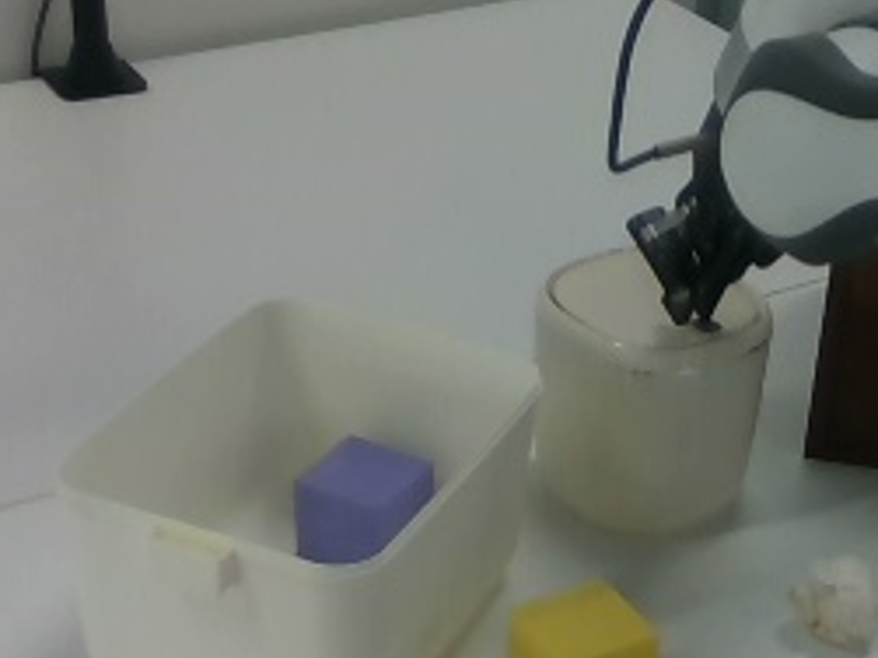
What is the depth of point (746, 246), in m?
1.195
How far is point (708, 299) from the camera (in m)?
1.245
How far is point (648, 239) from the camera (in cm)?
114.7
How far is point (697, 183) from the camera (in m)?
1.134
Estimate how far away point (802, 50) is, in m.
0.918
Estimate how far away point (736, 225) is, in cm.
115.5
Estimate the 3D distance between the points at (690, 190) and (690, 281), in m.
0.074
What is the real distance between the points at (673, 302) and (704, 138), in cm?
13.2
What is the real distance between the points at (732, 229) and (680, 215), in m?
0.030
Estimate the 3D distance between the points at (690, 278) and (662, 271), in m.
0.033
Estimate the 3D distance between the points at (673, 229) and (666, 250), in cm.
1.2
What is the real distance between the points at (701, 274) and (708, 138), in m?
0.104
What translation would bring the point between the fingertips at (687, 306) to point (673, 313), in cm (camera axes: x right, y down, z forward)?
-0.8, 0.6, -1.7
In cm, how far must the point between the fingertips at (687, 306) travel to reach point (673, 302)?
2.9
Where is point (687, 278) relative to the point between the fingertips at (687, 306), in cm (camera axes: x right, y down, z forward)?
0.0, -1.1, -4.9
